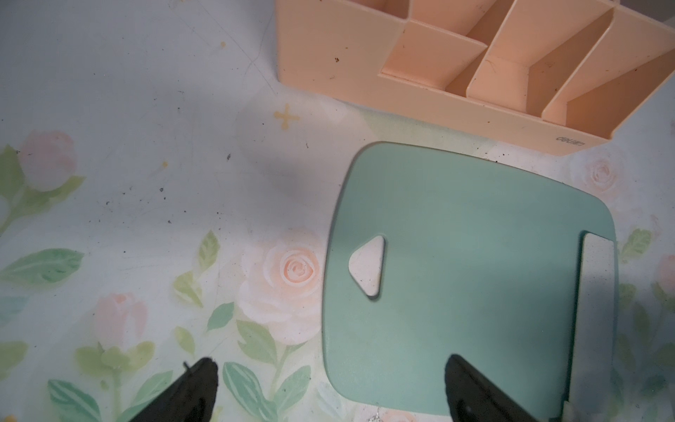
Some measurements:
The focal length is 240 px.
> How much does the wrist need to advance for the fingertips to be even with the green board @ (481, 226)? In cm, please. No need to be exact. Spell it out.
sixteen centimetres
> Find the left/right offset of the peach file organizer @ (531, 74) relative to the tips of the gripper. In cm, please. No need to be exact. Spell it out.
twenty centimetres to the right
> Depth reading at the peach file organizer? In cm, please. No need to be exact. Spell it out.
twenty-four centimetres
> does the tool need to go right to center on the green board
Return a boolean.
true
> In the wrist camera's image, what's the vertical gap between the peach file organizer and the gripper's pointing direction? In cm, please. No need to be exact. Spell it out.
ten centimetres up
